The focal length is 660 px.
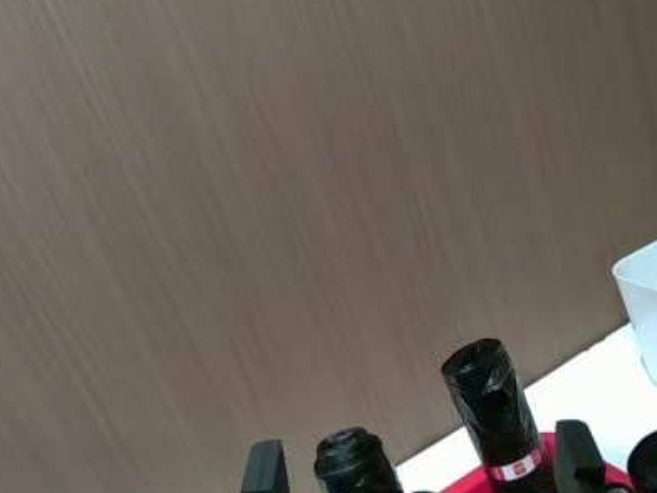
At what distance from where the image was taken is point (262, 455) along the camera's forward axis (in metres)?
0.18

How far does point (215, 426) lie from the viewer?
0.55m

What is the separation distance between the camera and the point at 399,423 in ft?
2.01

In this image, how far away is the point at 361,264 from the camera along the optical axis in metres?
0.58

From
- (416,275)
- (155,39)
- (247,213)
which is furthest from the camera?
(416,275)

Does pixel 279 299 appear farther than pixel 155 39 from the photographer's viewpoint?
Yes

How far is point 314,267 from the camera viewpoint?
0.56m

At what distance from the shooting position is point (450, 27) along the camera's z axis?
57.4 centimetres

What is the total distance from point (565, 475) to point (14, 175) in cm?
43.2

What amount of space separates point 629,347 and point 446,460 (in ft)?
0.74

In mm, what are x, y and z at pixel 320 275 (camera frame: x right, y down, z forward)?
(-5, 25, 567)

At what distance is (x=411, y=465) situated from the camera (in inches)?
24.32

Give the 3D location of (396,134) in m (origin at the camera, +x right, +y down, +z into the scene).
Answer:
(0.060, -0.097, 0.573)

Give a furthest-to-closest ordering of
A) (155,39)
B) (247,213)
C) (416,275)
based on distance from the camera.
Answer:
(416,275) → (247,213) → (155,39)

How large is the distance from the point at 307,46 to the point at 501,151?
0.21 meters

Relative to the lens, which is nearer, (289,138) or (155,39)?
(155,39)

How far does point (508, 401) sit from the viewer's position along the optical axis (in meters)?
0.39

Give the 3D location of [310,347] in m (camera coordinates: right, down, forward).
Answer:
(-0.014, 0.087, 0.573)

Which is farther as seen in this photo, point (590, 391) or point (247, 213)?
point (590, 391)

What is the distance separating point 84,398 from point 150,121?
0.21 m

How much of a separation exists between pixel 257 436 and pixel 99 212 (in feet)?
0.74

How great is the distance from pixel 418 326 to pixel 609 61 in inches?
12.95

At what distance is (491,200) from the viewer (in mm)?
615
